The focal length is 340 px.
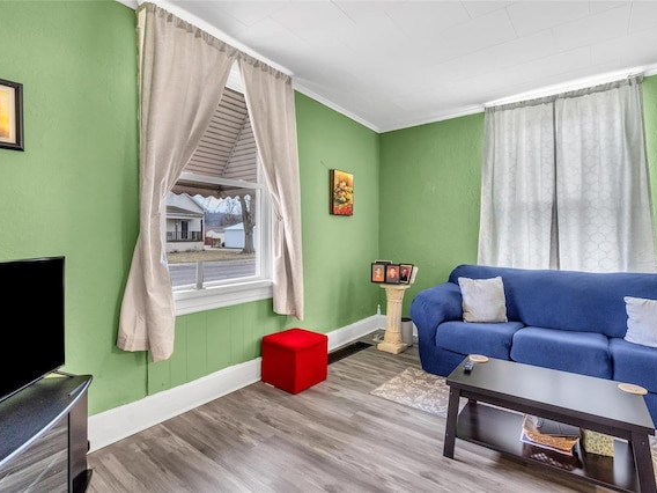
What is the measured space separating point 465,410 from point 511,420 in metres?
0.27

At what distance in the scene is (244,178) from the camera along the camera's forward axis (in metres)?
2.98

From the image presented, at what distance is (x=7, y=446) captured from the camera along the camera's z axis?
3.76 ft

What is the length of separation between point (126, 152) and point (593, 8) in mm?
3083

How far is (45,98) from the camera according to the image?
1.80 metres

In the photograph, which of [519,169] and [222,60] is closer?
[222,60]

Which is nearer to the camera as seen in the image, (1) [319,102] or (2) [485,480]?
(2) [485,480]

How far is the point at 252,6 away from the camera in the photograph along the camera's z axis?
215 cm

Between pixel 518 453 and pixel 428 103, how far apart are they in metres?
3.26

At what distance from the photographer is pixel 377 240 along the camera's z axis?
461 cm

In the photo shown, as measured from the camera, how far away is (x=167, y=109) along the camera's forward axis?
2180 mm

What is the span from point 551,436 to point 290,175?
2560 millimetres

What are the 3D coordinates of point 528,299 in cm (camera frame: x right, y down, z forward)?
(186, 49, 311)

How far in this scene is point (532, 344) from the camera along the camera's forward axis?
2556 millimetres

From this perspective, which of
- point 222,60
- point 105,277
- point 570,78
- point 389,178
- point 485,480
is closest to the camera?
point 485,480

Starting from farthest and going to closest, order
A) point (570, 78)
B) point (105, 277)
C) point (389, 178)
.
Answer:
point (389, 178) → point (570, 78) → point (105, 277)

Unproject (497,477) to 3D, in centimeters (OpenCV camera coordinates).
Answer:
(89, 121, 175)

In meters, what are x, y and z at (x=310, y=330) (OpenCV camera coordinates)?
(-0.18, 0.86, 3.49)

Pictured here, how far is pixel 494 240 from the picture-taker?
364 centimetres

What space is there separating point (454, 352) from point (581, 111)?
255 centimetres

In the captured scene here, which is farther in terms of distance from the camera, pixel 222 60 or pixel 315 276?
pixel 315 276

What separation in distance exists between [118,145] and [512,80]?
10.8 feet

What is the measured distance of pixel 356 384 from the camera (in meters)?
2.84
